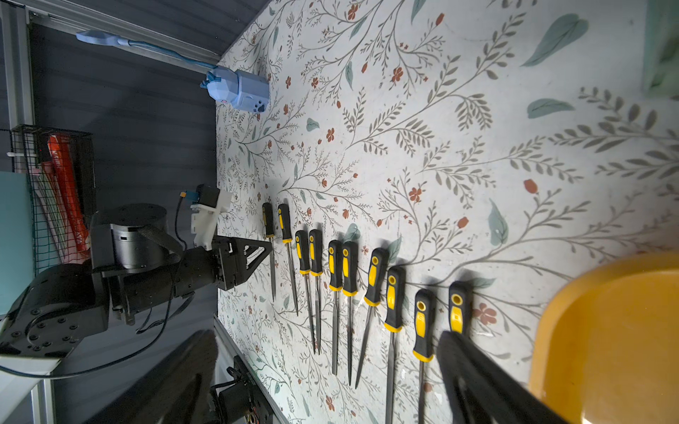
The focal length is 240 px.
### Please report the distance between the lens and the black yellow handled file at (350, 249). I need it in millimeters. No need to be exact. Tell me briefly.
Looks like 282 mm.

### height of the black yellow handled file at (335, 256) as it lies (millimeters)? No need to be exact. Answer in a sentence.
It stands 16 mm high.

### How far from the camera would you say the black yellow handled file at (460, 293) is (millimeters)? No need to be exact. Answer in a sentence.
The black yellow handled file at (460, 293) sits about 188 mm away.

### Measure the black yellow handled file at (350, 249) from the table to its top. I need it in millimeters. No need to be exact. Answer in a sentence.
Its top is 15 mm up.

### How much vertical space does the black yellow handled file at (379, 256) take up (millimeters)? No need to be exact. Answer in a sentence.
I'd say 15 mm.

